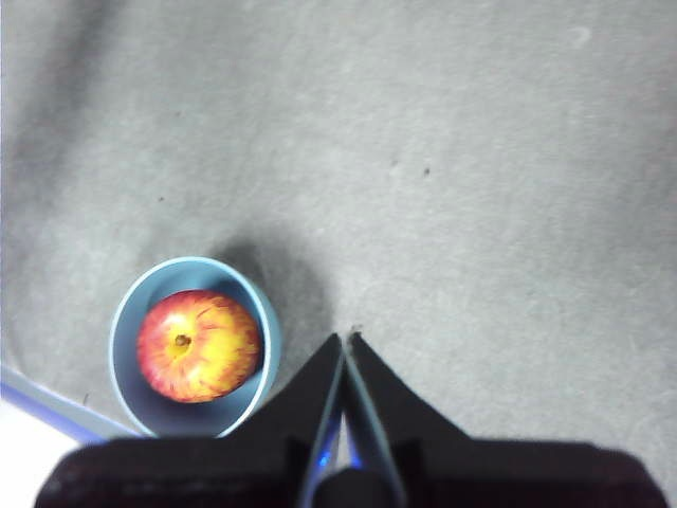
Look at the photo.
> Which sits closer to the camera, the surface at column 304, row 422 or the surface at column 49, row 165, in this frame?
the surface at column 304, row 422
> Which has the lower depth value, the surface at column 497, row 352 or the surface at column 215, row 122?
the surface at column 497, row 352
> Along the camera's viewing axis, how much farther is the surface at column 1, row 124 than the surface at column 425, row 272?
5.5 inches
> distance from camera to the surface at column 489, row 70?
12.9 inches
